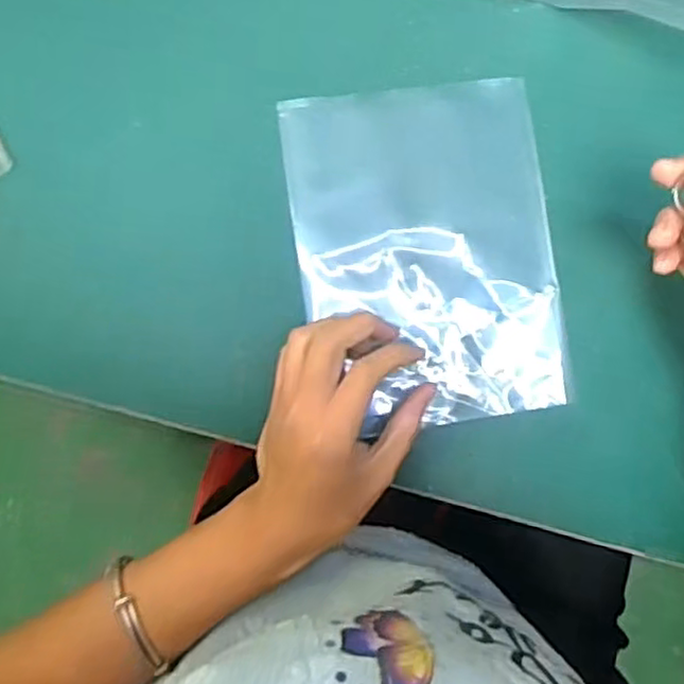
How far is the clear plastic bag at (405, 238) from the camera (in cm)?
41.4
